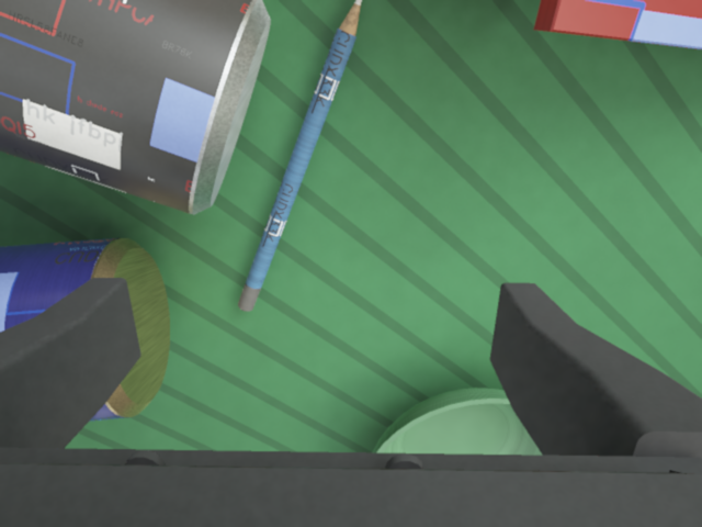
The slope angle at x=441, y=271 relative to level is 0 degrees.
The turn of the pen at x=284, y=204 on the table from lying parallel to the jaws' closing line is 68 degrees.
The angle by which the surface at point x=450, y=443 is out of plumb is 90 degrees.
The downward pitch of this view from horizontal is 61 degrees.
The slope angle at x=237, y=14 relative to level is 55 degrees.
